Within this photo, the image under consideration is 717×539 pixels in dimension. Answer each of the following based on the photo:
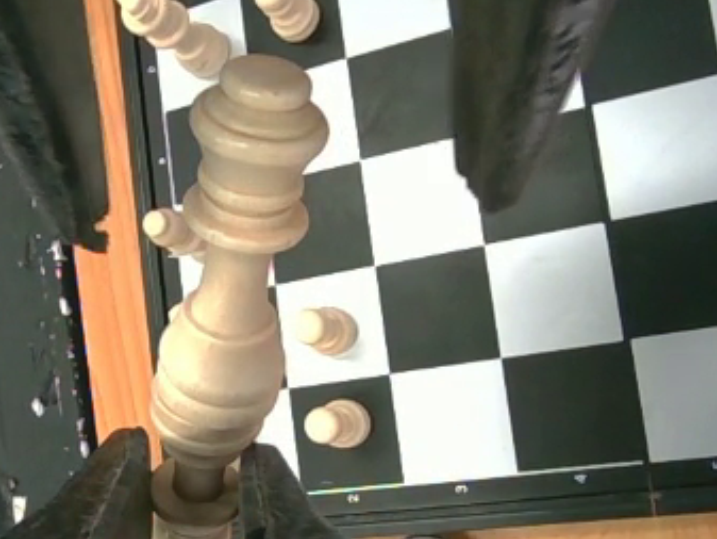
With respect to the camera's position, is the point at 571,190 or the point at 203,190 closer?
the point at 203,190

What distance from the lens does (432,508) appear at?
11.36 inches

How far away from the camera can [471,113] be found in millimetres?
108

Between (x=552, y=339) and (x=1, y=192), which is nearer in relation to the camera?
(x=552, y=339)

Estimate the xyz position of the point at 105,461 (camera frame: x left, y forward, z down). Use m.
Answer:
(0.035, 0.121, 0.026)

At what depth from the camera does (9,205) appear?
1.239 ft

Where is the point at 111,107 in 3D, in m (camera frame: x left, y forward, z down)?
(0.101, 0.368, -0.066)

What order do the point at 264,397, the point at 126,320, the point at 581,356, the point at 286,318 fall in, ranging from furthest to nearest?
the point at 126,320
the point at 286,318
the point at 581,356
the point at 264,397

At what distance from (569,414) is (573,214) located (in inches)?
2.36

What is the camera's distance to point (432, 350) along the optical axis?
0.295m

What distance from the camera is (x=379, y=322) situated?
0.988 ft

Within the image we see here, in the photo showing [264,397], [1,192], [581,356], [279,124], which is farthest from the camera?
[1,192]

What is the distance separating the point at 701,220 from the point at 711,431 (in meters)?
0.060

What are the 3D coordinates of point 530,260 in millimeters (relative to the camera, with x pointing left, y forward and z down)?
(-51, 290, -2)

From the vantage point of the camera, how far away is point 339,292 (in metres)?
0.307

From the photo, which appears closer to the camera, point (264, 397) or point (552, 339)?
point (264, 397)

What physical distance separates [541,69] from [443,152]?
0.212 meters

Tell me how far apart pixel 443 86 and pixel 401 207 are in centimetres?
4.1

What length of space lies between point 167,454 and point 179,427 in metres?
0.012

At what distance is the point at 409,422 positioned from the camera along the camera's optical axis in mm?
294

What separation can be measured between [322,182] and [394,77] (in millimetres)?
41

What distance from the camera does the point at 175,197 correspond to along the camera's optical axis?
330mm

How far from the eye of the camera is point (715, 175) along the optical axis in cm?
27.8
